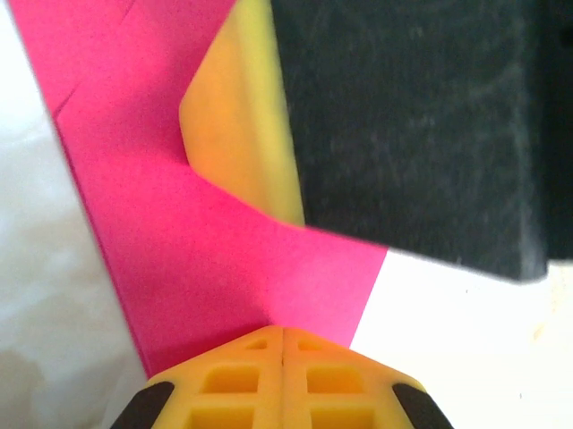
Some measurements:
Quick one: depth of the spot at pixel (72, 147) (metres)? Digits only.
0.070

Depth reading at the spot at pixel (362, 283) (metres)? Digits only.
0.112

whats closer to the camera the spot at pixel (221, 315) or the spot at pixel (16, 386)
spot at pixel (16, 386)

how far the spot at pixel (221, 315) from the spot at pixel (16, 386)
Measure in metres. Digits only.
0.042

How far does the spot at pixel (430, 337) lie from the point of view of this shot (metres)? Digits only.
0.130

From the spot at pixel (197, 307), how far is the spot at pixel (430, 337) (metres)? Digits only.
0.091

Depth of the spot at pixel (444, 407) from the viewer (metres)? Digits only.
0.136

